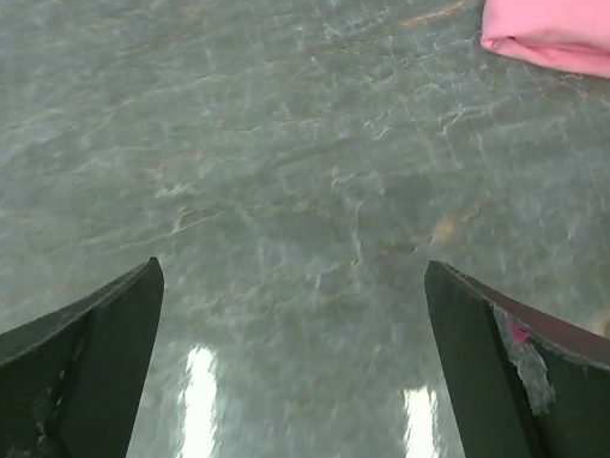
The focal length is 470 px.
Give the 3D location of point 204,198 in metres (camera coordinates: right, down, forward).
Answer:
(-0.077, -0.024, 0.357)

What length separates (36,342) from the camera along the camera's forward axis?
0.085 meters

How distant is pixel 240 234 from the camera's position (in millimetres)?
347

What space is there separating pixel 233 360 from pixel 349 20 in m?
0.277

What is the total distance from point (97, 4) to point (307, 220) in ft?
0.934

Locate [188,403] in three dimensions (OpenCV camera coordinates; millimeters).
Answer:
(-80, 120, 326)

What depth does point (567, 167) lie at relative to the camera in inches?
12.74

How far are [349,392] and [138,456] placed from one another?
0.151m

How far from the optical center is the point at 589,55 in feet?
1.072

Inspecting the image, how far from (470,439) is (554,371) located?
48 mm

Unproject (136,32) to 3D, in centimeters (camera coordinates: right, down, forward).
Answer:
(-14.8, -17.2, 40.0)

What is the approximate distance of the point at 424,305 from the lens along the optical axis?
31.8cm

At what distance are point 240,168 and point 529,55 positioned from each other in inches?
8.99

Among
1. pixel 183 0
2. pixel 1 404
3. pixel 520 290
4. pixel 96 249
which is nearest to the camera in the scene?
pixel 1 404

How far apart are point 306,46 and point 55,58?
0.227 meters

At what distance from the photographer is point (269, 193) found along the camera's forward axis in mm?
351

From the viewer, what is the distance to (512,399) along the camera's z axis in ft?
0.304

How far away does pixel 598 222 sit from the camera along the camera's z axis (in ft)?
1.027

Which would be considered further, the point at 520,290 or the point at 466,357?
the point at 520,290

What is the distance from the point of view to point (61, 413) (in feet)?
0.287

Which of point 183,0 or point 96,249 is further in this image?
point 183,0

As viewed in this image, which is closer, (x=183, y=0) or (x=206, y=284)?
(x=206, y=284)

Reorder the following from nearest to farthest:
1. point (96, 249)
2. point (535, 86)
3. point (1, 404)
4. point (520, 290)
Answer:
point (1, 404)
point (520, 290)
point (535, 86)
point (96, 249)
